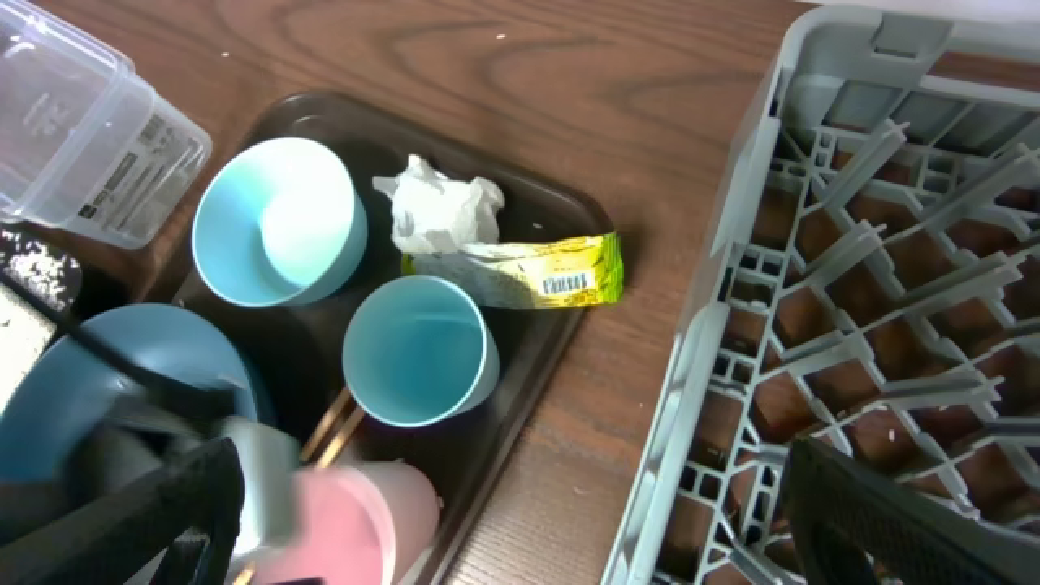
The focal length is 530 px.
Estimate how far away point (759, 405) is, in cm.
30.2
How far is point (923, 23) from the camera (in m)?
0.25
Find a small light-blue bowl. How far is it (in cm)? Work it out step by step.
Position in the image: (280, 234)
Opposite edges: (194, 229), (364, 214)
Size in pixels = √((364 − 194)² + (229 − 214)²) = 171 px
True size ≈ 12.2 cm
Distance from the camera = focal length × true size / size in pixels = 530 × 12.2 / 171 = 37.8 cm
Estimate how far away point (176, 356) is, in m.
0.38
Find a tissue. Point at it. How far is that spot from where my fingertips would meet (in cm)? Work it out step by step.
Where the fingertips would meet: at (514, 483), depth ≈ 9.5 cm
Tissue: at (446, 208), depth ≈ 34.9 cm
Ahead = object depth − fingertip depth = 34.9 − 9.5 = 25.4 cm
Right of the fingertips ≈ -4.5 cm
Down from the fingertips ≈ -8.8 cm
Total distance = √(ahead² + right² + down²) = √(25.4² + (-4.5)² + (-8.8)²) = 27.3 cm
